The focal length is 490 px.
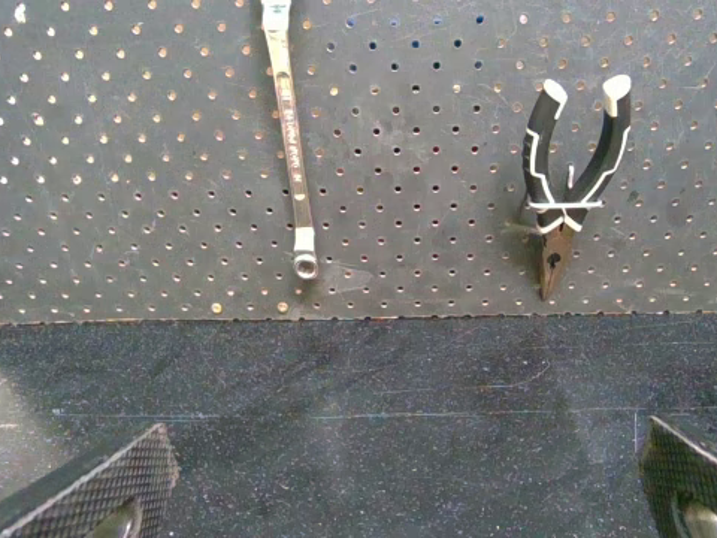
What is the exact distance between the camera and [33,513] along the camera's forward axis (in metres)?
0.071

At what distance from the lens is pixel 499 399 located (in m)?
0.298

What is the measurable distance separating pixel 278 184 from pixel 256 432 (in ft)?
0.530

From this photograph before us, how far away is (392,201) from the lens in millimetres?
335

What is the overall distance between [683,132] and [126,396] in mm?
403

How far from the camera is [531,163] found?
0.916ft

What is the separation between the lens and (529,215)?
33.1 cm

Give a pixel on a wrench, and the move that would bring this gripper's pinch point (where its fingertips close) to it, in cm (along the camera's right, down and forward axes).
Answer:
[287,136], offset (-5.1, -11.9, 21.1)

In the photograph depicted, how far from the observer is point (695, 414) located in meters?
0.274

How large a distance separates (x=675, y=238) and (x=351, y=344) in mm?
246

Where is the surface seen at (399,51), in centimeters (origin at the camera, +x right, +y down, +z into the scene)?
(2.5, -13.2, 29.2)

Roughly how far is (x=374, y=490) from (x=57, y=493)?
202mm

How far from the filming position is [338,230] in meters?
0.348

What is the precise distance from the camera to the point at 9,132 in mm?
336

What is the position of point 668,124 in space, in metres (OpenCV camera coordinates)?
(0.201, -0.093, 0.297)

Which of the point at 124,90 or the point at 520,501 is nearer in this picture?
the point at 520,501

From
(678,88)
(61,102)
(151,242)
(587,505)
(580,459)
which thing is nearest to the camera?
(587,505)

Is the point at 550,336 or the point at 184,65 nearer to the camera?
the point at 184,65
